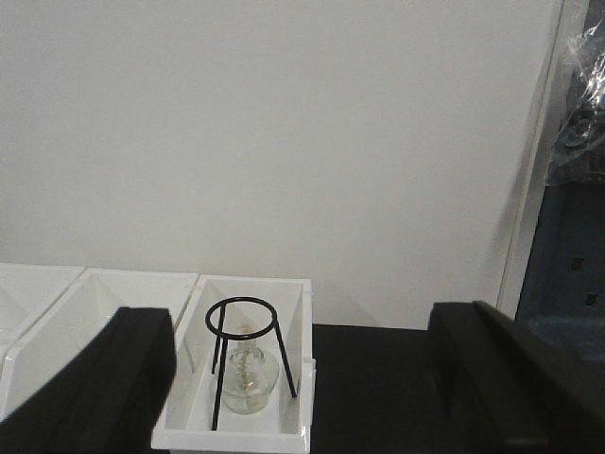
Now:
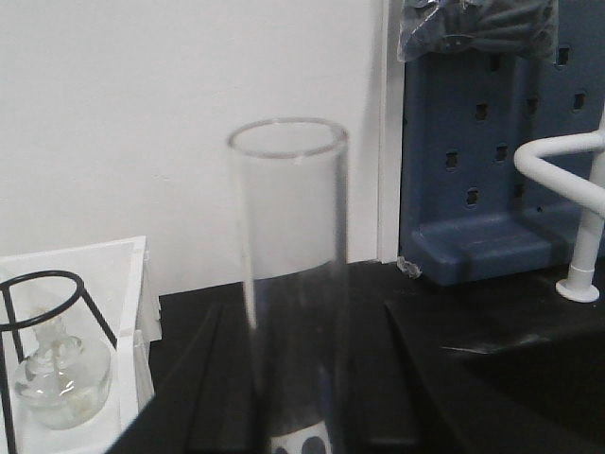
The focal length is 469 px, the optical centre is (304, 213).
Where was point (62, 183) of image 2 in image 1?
[256, 227]
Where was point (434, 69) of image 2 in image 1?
[574, 188]
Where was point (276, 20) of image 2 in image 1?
[442, 132]
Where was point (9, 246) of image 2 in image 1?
[209, 265]
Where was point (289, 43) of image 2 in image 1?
[449, 150]
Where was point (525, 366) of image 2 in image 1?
out of view
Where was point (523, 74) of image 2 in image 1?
out of view
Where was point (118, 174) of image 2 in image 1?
[296, 227]
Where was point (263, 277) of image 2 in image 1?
moved
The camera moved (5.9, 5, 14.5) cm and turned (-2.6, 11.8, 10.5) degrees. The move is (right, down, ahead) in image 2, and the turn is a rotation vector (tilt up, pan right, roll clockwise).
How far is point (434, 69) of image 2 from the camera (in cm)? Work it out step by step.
Match in image 1: (574, 188)
Lens distortion: small
Corrected for the turn = (574, 188) rotated by (2.6, -11.8, -10.5) degrees = (449, 133)
Disparity in y = 133 - 69 = 64 px
Pixels from centre = 133 - 213 = -80 px
Depth = (focal length * move down - pixels from centre * move ahead) / disparity = (469 * 5 - (-80) * 14.5) / 64 = (2345 - (-1160)) / 64 = 3505 / 64 = 54.8 cm
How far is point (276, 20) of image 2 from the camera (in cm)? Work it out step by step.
Match in image 1: (442, 132)
Lens distortion: small
Corrected for the turn = (442, 132) rotated by (2.6, -11.8, -10.5) degrees = (325, 99)
Disparity in y = 99 - 20 = 79 px
Pixels from centre = 99 - 213 = -114 px
Depth = (focal length * move down - pixels from centre * move ahead) / disparity = (469 * 5 - (-114) * 14.5) / 79 = (2345 - (-1653)) / 79 = 3998 / 79 = 50.6 cm
